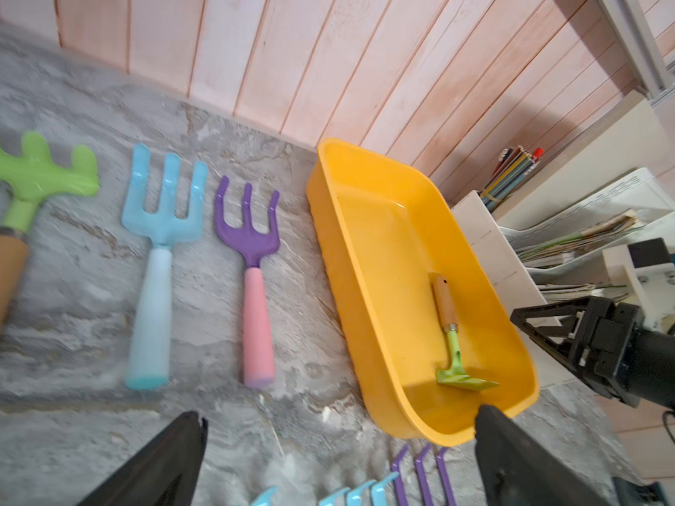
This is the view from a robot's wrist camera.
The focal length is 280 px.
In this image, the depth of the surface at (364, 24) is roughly 39.5 cm.
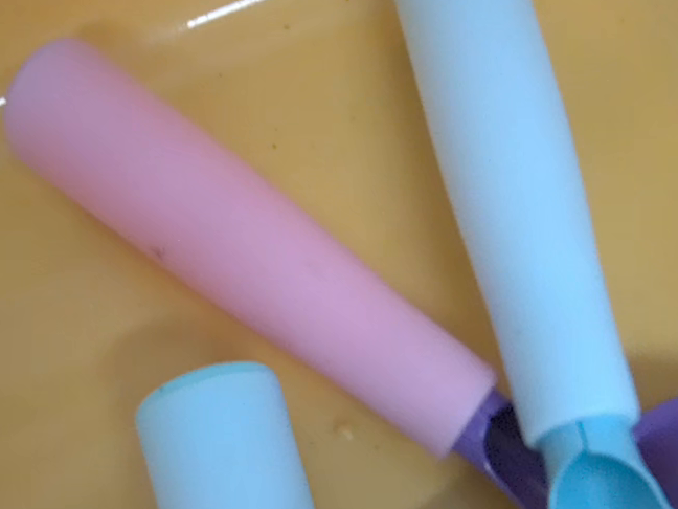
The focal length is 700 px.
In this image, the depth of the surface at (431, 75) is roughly 13.0 cm.
